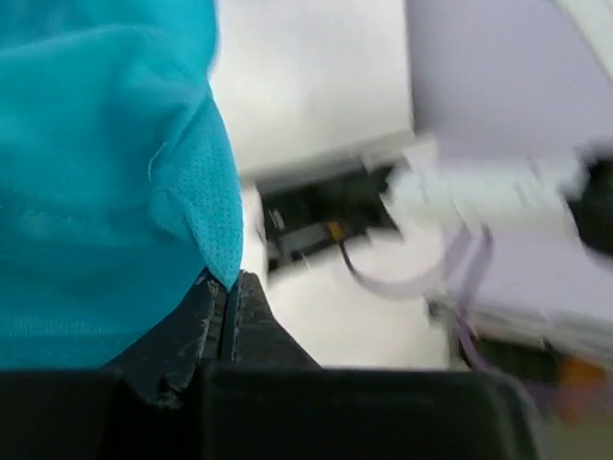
closest to lens, the spot at pixel [392, 223] or the spot at pixel [366, 101]: The spot at pixel [392, 223]
closest to lens, the spot at pixel [463, 58] or the spot at pixel [314, 131]: The spot at pixel [314, 131]
closest to lens, the spot at pixel [338, 323] or the spot at pixel [246, 14]: The spot at pixel [246, 14]
lens-to-spot at pixel [244, 27] distance: 62.3 centimeters
Distance (the spot at pixel [463, 58], the spot at pixel [338, 323]): 43.9 centimeters
